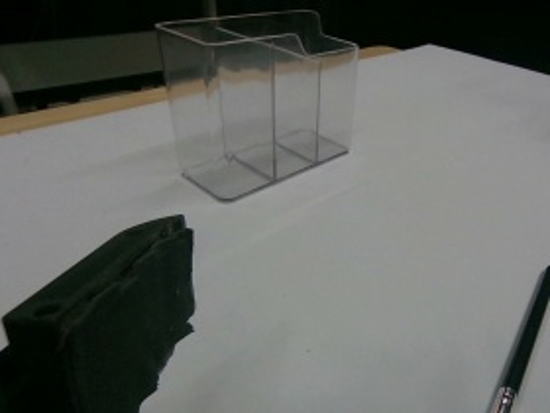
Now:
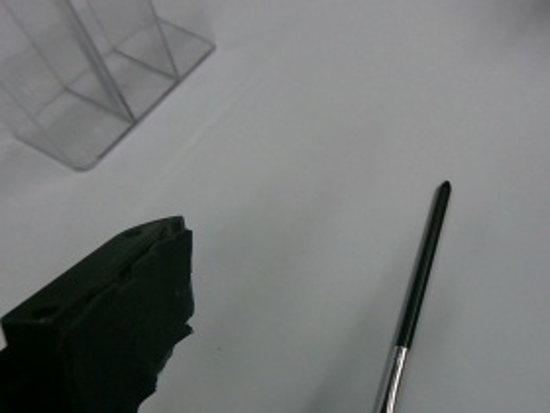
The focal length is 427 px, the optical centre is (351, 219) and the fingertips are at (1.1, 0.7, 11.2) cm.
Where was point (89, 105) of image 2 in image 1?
[243, 166]
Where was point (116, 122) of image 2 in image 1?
[260, 179]
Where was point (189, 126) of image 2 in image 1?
[316, 194]
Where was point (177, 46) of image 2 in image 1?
[322, 145]
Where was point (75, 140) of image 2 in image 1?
[226, 183]
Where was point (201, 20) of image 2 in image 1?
[345, 134]
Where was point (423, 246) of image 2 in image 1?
[530, 312]
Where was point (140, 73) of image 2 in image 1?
[286, 156]
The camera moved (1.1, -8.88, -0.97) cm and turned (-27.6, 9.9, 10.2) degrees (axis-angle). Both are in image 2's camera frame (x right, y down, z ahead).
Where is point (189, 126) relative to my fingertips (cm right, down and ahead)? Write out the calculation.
Same point in image 1: (316, 194)
Lens distortion: small
Without the rotation = (316, 194) rotated by (27.6, -9.9, -10.2) degrees = (201, -25)
Parallax in y = -25 - 126 = -151 px
Pixels from centre = -25 - 219 = -244 px
Depth = (focal length × move down - pixels from centre × move ahead) / parallax = (427 × (-8.88) - (-244) × (-0.97)) / (-151) = (-3791.76 - 236.68) / (-151) = -4028.44 / (-151) = 26.7 cm
Right of the camera = (x - centre x) × depth / focal length = (189 - 351) × 26.7 / 427 = -10.1 cm
Down from the camera = (y - centre y) × depth / focal length = (126 - 219) × 26.7 / 427 = -5.8 cm
From the fingertips = (right, down, depth) - fingertips = (-10.1, -5.8, 26.7) - (1.1, 0.7, 11.2) = (-11.2, -6.5, 15.5) cm
If I closed now, would that point be between the fingertips? no
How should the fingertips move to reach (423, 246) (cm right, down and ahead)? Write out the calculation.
Same point in image 1: (530, 312)
Lens distortion: small
Without the rotation = (530, 312) rotated by (27.6, -9.9, -10.2) degrees = (446, 77)
Parallax in y = 77 - 246 = -169 px
Pixels from centre = 77 - 219 = -142 px
Depth = (focal length × move down - pixels from centre × move ahead) / parallax = (427 × (-8.88) - (-142) × (-0.97)) / (-169) = (-3791.76 - 137.74) / (-169) = -3929.5 / (-169) = 23.3 cm
Right of the camera = (x - centre x) × depth / focal length = (423 - 351) × 23.3 / 427 = 3.9 cm
Down from the camera = (y - centre y) × depth / focal length = (246 - 219) × 23.3 / 427 = 1.5 cm
From the fingertips = (right, down, depth) - fingertips = (3.9, 1.5, 23.3) - (1.1, 0.7, 11.2) = (2.8, 0.8, 12.1) cm
If I closed now, would that point be between the fingertips? no
